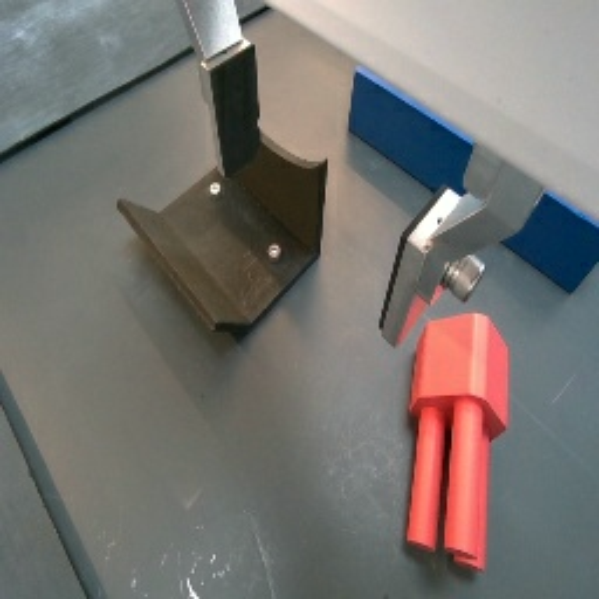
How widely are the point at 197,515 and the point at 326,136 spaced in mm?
285

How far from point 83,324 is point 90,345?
0.054 feet

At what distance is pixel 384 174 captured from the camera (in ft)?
1.140

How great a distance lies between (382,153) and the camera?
0.358 meters

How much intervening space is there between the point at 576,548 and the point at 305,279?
213 mm

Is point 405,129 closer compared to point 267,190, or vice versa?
point 267,190

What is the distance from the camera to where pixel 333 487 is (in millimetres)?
224

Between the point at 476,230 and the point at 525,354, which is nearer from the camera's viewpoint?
the point at 476,230

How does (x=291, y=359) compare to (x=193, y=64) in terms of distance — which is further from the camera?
(x=193, y=64)

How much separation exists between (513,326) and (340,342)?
0.134m

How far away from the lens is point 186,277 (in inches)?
9.90

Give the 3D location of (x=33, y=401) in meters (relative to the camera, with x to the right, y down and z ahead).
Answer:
(-0.176, 0.052, 0.246)

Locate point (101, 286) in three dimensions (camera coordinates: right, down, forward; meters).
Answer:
(-0.151, -0.008, 0.288)

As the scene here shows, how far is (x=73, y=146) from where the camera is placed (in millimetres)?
360

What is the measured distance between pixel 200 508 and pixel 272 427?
0.057 metres

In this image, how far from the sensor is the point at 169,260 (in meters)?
0.253

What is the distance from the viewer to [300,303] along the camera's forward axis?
28.3cm

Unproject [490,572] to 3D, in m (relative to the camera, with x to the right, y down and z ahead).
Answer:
(0.112, 0.116, 0.205)

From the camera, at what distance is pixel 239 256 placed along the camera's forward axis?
0.294 m

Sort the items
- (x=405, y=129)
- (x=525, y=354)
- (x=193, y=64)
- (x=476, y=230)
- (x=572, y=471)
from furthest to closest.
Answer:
1. (x=193, y=64)
2. (x=405, y=129)
3. (x=525, y=354)
4. (x=572, y=471)
5. (x=476, y=230)

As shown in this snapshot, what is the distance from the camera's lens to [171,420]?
0.794ft

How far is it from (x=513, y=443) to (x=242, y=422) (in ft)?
0.585

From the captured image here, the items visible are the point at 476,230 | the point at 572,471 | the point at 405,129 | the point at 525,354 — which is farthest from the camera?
the point at 405,129
